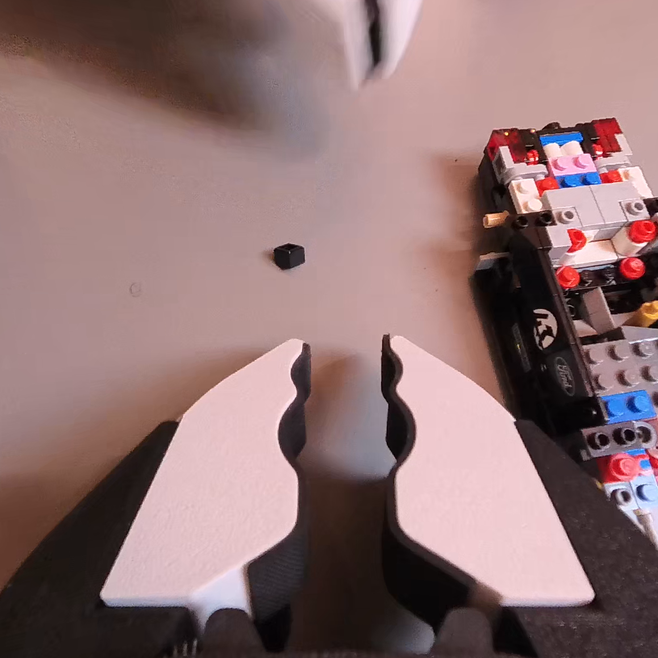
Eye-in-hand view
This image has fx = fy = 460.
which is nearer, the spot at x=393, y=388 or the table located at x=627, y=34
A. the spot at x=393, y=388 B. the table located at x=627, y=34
A
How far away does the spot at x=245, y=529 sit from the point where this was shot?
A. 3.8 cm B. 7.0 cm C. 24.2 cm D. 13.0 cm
B
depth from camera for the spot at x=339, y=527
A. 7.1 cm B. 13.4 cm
B
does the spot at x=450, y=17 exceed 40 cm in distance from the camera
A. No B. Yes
A
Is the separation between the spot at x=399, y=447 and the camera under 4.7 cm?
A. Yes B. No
B
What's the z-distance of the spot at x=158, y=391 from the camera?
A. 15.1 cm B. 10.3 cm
A
